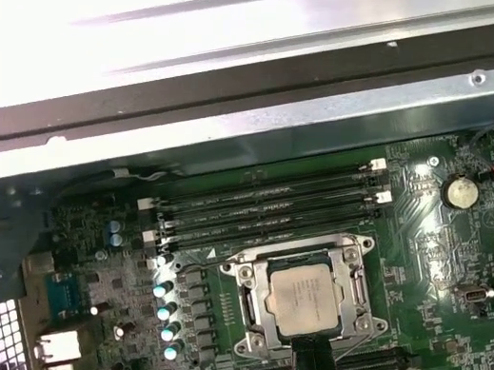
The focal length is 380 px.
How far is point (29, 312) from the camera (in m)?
0.222
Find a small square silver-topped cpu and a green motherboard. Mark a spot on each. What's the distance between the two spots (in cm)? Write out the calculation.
Small square silver-topped cpu: pixel (305, 298), depth ~ 24.2 cm
Green motherboard: pixel (440, 252), depth ~ 25.1 cm
Difference across the image ~ 9.5 cm
Depth difference = 25.1 - 24.2 = 0.9 cm
Distance = sqrt(difference across the image**2 + depth difference**2) = sqrt(9.5**2 + 0.9**2) = 9.5 cm
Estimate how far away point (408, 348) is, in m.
0.251
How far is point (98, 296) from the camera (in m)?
0.251
